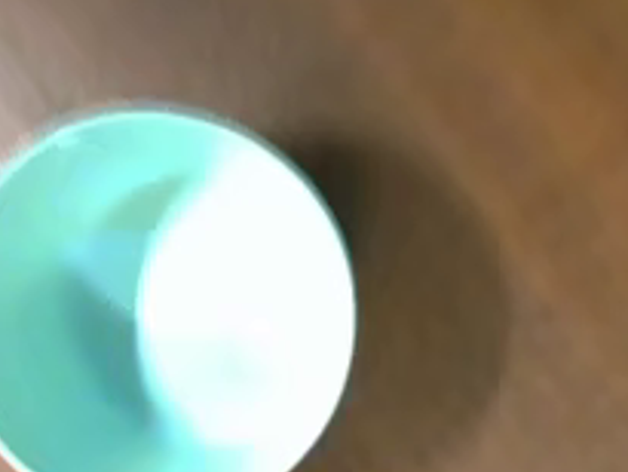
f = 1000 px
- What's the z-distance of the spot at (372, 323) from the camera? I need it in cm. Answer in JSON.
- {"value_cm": 33.6}
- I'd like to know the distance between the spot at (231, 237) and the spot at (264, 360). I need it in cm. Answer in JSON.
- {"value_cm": 4.3}
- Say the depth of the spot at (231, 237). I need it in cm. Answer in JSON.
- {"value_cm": 34.4}
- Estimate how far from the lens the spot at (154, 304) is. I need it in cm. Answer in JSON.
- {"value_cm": 35.1}
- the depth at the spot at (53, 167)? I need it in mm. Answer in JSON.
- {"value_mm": 322}
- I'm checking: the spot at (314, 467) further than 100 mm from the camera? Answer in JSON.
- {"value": true}
